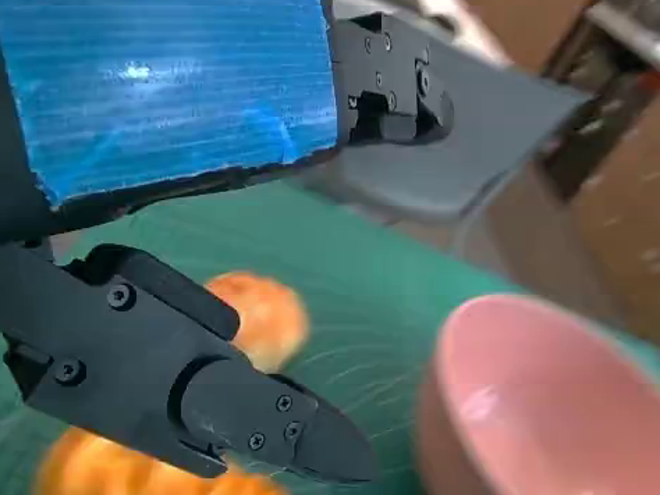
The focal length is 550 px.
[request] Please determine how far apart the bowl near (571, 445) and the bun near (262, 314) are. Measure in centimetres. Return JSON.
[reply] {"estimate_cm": 24.0}
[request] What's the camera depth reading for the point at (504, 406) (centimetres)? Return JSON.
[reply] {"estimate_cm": 39.2}
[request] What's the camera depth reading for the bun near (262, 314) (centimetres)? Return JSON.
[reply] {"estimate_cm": 33.2}
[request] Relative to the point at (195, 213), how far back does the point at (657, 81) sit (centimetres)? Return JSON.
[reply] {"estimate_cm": 205.7}
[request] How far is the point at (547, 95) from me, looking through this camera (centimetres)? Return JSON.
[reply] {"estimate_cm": 95.2}
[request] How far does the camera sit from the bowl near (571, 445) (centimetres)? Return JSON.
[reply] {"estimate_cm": 38.0}
